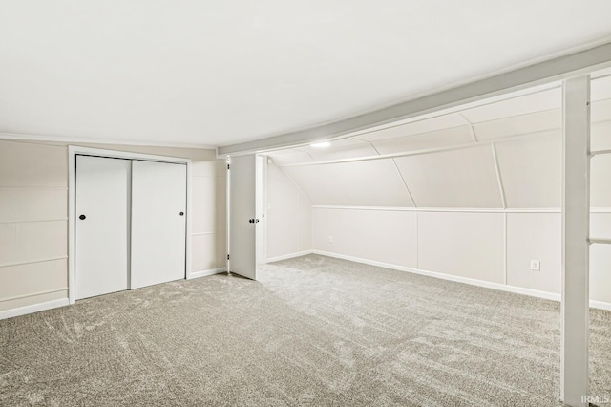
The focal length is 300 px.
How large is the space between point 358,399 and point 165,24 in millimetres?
2404

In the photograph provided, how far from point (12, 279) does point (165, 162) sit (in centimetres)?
226

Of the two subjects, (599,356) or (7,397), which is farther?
(599,356)

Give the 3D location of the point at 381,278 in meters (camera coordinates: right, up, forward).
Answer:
(1.19, -1.17, 4.75)

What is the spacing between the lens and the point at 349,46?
67.6 inches

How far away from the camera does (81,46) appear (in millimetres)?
1638

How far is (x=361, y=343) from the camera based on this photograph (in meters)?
2.69

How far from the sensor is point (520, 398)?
76.5 inches

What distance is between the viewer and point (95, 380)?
2.20 metres

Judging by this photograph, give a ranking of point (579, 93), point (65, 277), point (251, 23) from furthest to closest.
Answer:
point (65, 277) → point (579, 93) → point (251, 23)

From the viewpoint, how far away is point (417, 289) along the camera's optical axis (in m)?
4.21

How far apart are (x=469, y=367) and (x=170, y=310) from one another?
121 inches

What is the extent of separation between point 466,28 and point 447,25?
11cm

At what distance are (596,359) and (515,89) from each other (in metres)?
2.20

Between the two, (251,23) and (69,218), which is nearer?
(251,23)

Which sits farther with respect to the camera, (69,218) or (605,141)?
(69,218)

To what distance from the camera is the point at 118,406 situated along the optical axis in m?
1.92

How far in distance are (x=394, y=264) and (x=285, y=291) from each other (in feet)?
7.12

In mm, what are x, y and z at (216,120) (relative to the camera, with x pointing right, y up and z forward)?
(-988, 914, 3359)

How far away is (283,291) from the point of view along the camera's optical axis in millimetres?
4141

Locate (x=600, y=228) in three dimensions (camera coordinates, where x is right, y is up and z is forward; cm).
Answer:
(328, -28, 337)

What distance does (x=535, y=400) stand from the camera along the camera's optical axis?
6.31 ft

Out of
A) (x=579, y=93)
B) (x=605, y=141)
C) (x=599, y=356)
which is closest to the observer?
(x=579, y=93)
